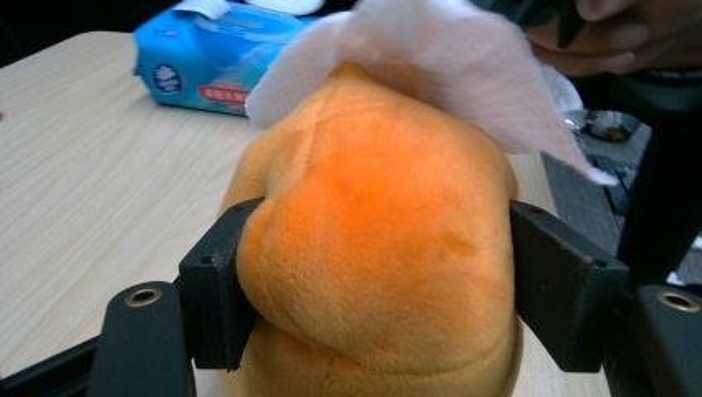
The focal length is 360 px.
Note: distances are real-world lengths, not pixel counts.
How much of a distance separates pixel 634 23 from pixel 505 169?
12.4cm

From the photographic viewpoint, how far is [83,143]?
1.021ft

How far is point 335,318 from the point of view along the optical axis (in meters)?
0.066

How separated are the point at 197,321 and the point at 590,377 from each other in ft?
0.618

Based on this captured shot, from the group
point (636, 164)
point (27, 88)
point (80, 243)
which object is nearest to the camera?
point (80, 243)

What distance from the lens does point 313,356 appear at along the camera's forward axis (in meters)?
0.071

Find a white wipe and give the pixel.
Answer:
(447, 66)

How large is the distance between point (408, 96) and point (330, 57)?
1.10 inches

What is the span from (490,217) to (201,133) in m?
0.300

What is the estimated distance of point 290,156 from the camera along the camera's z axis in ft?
0.284

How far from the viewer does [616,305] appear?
0.068 metres

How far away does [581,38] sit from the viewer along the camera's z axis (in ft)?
0.526

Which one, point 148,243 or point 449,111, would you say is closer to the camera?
point 449,111

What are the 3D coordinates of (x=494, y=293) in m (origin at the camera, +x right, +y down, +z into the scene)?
(0.028, 0.019, 0.070)

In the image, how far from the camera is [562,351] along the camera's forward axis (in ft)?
0.239

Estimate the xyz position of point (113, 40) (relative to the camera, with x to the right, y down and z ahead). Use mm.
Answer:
(-325, -217, 487)

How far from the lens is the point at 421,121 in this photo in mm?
91

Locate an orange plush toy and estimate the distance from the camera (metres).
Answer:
(381, 240), 0.070 metres

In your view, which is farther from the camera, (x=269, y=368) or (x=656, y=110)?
(x=656, y=110)
